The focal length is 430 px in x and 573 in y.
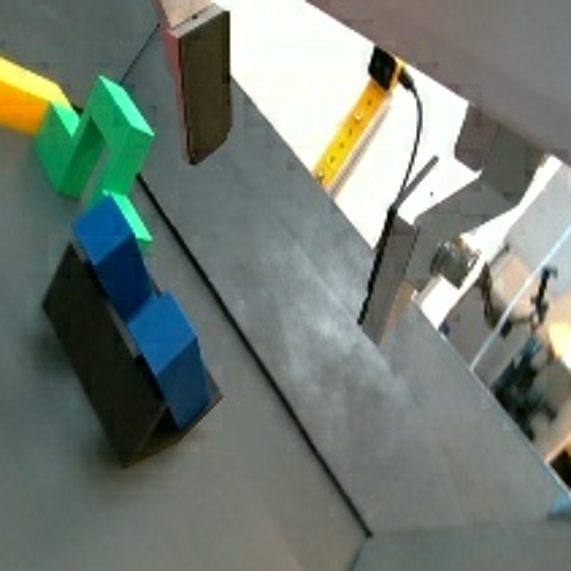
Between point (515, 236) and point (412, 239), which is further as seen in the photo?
point (515, 236)

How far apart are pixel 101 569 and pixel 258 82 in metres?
0.616

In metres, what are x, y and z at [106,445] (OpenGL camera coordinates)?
(-0.120, -0.081, -0.275)

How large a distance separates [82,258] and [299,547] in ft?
0.805

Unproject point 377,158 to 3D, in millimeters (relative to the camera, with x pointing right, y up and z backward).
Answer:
(137, 143, -650)

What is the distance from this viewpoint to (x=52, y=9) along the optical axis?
0.517 m

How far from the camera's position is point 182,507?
0.948 ft

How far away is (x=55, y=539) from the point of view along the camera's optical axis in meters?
0.214

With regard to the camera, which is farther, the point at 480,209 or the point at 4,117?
the point at 4,117

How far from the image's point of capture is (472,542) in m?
0.420

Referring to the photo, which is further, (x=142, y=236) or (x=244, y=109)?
(x=244, y=109)

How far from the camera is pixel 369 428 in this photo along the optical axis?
478 millimetres

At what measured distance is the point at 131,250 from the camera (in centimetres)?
27.4

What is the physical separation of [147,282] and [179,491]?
11.6 cm

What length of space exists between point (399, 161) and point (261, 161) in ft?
0.674

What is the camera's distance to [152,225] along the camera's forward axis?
20.57 inches

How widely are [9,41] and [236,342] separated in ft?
1.214

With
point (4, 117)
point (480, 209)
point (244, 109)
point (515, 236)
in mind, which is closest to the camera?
point (480, 209)

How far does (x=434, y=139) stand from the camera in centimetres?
62.4

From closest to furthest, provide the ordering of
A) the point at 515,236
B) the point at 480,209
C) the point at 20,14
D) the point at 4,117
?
the point at 480,209, the point at 4,117, the point at 20,14, the point at 515,236

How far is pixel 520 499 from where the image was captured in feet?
1.555

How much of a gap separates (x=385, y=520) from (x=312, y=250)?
25.8cm

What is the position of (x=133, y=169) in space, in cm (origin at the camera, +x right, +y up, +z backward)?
(-14.5, 8.4, -39.9)
